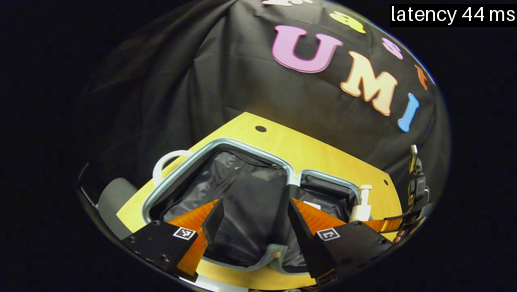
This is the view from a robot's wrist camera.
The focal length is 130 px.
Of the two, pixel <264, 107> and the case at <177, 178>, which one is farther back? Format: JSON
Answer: {"value": "pixel <264, 107>"}
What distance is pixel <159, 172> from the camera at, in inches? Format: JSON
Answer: {"value_in": 8.0}
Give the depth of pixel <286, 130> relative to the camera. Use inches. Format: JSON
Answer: {"value_in": 25.9}
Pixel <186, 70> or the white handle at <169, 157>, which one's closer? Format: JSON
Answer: {"value": "white handle at <169, 157>"}
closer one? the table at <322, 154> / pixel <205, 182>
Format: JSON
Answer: {"value": "pixel <205, 182>"}
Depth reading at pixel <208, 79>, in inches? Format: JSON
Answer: {"value_in": 24.6}
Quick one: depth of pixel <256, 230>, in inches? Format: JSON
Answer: {"value_in": 7.6}
